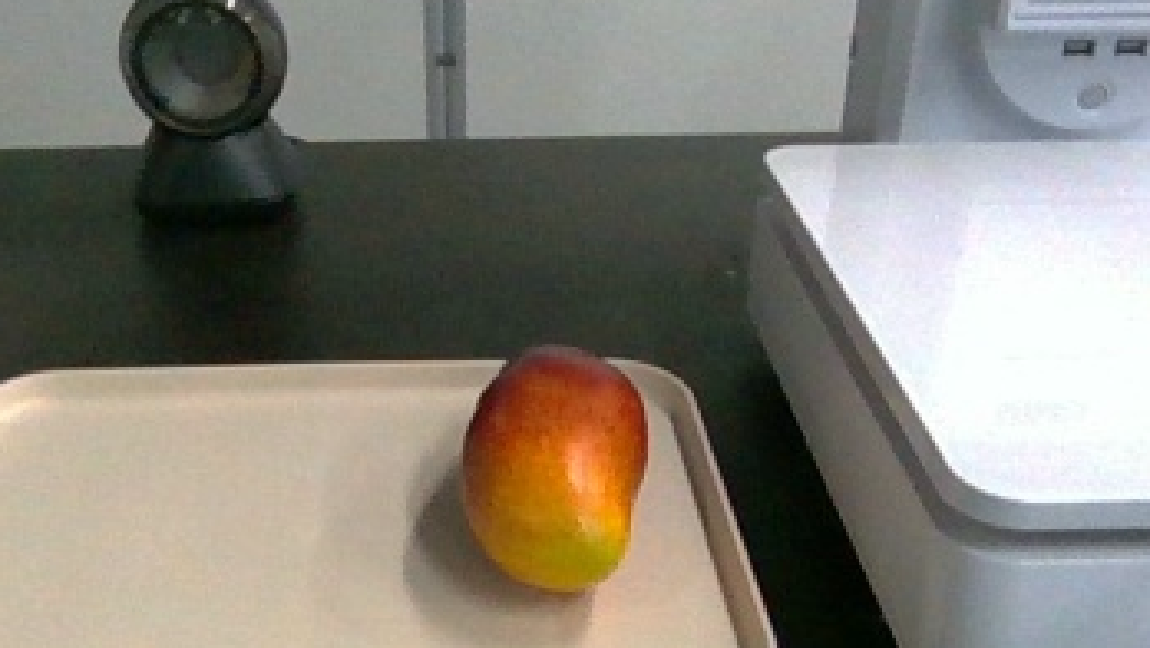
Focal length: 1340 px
The mango is approximately 2.3 inches in width.
From where the picture was taken, the mango is about 16.9 inches away.
